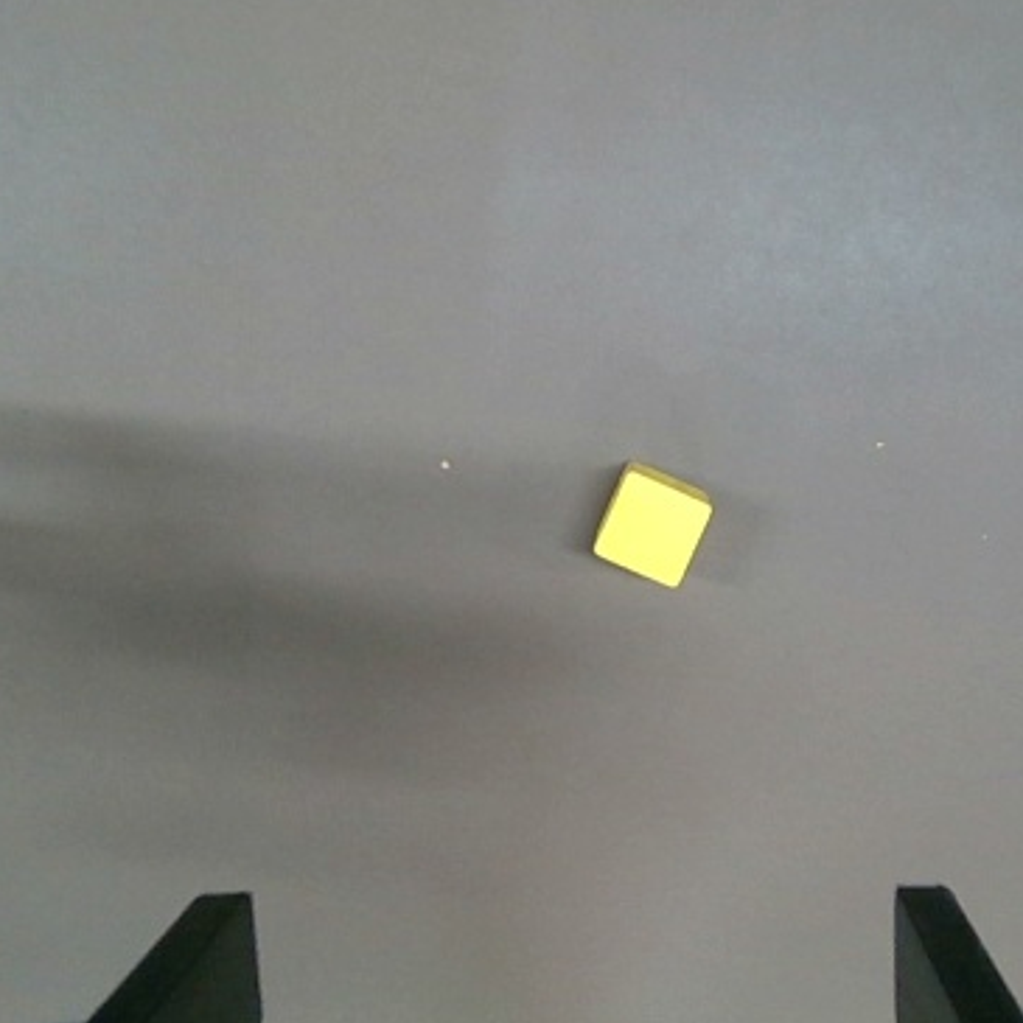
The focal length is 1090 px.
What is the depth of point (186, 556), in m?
0.63
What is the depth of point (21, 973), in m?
0.68
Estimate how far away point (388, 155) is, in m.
0.58
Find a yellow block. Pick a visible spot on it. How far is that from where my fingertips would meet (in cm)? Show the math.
Where the fingertips would meet: pixel (577, 909), depth ≈ 16.4 cm
Yellow block: pixel (657, 517), depth ≈ 56.9 cm
Ahead = object depth - fingertip depth = 56.9 - 16.4 = 40.5 cm
Right of the fingertips ≈ 1.5 cm
Down from the fingertips ≈ -5.8 cm
Distance = √(ahead² + right² + down²) = √(40.5² + 1.5² + (-5.8)²) = 40.9 cm
